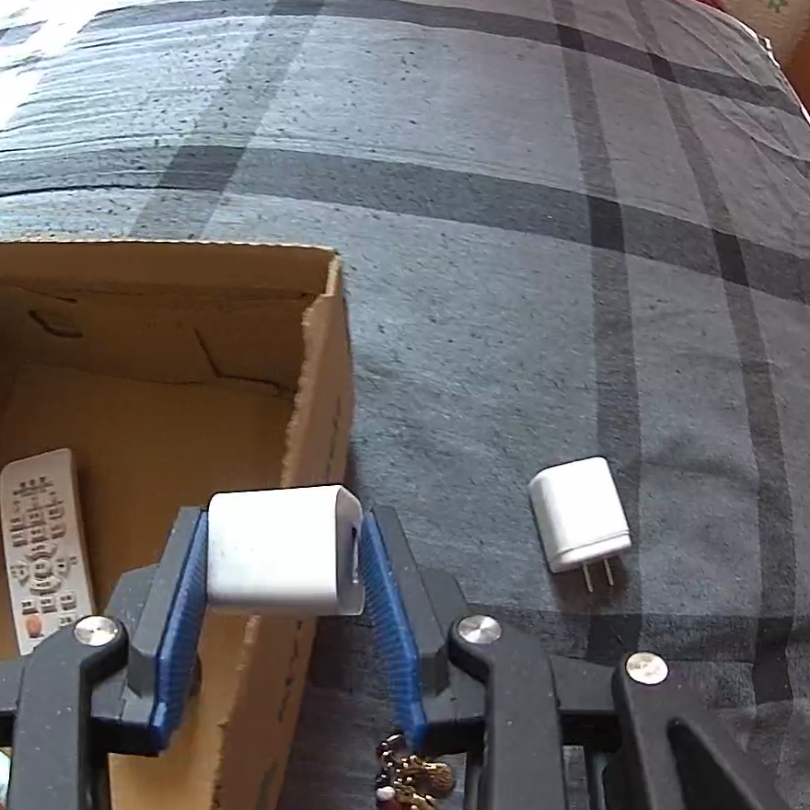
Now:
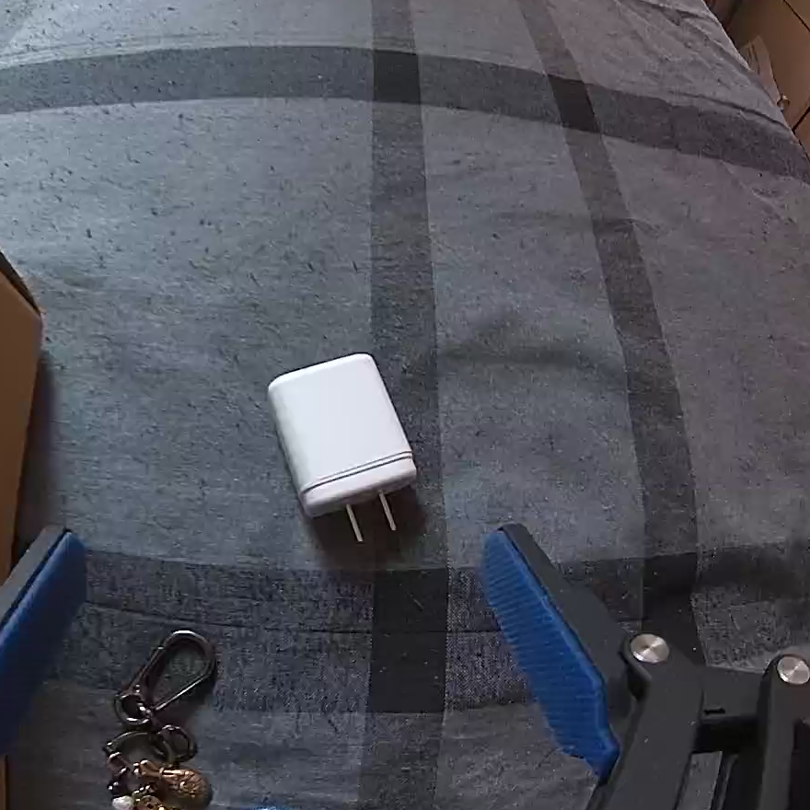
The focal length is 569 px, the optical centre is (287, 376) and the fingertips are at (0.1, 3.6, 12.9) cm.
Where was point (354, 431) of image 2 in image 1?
[594, 513]
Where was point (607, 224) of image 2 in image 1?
[751, 366]
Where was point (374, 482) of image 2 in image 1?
[604, 551]
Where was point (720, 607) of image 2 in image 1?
[804, 658]
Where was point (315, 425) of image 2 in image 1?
[569, 507]
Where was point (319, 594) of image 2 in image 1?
[555, 629]
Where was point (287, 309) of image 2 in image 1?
[540, 416]
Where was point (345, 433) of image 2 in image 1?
[589, 515]
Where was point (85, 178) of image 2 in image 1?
[367, 276]
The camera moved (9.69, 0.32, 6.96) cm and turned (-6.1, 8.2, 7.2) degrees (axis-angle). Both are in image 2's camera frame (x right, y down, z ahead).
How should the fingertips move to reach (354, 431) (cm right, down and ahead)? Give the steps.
Same point in image 1: (594, 513)
Lens distortion: too large to triangulate
Depth ≈ 19.8 cm
Right of the camera = (x - centre x) × depth / focal length = (354 - 287) × 19.8 / 569 = 2.3 cm
Down from the camera = (y - centre y) × depth / focal length = (431 - 376) × 19.8 / 569 = 1.9 cm
From the fingertips = (right, down, depth) - fingertips = (2.3, 1.9, 19.8) - (0.1, 3.6, 12.9) = (2.2, -1.7, 6.9) cm
Would closing now pinch that exact spot? no
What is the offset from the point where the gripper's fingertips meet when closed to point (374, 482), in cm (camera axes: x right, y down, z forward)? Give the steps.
Same point in image 1: (604, 551)
Lens distortion: too large to triangulate
Depth ≈ 19.2 cm
Right of the camera = (x - centre x) × depth / focal length = (374 - 287) × 19.2 / 569 = 2.9 cm
Down from the camera = (y - centre y) × depth / focal length = (482 - 376) × 19.2 / 569 = 3.6 cm
From the fingertips = (right, down, depth) - fingertips = (2.9, 3.6, 19.2) - (0.1, 3.6, 12.9) = (2.8, 0.0, 6.3) cm
Would closing now pinch that exact spot? no
